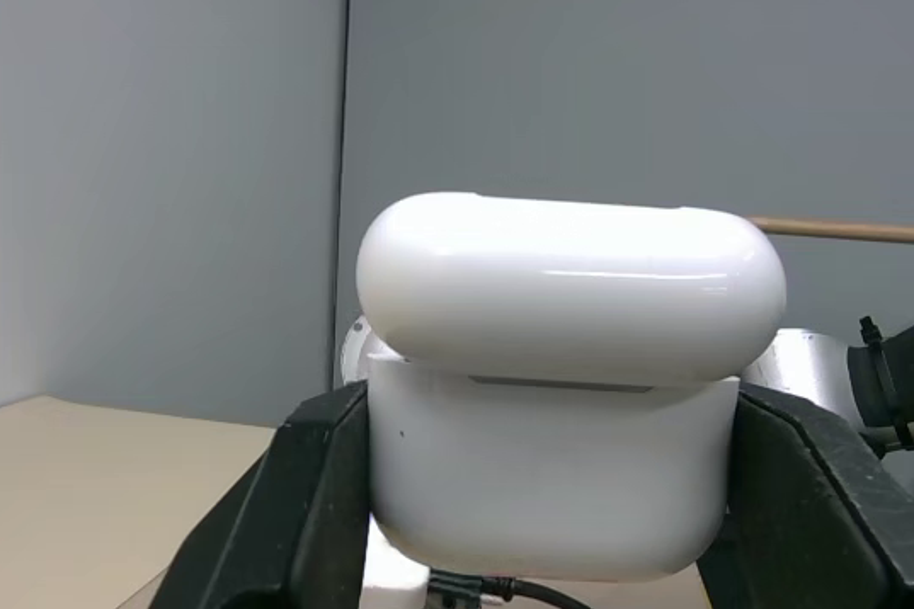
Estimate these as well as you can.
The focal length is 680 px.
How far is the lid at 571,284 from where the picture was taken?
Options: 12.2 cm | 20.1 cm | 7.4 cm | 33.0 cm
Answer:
7.4 cm
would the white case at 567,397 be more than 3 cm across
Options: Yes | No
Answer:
Yes
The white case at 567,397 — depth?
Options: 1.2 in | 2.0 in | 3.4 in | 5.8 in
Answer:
3.4 in
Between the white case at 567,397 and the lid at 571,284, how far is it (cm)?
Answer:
1.8 cm
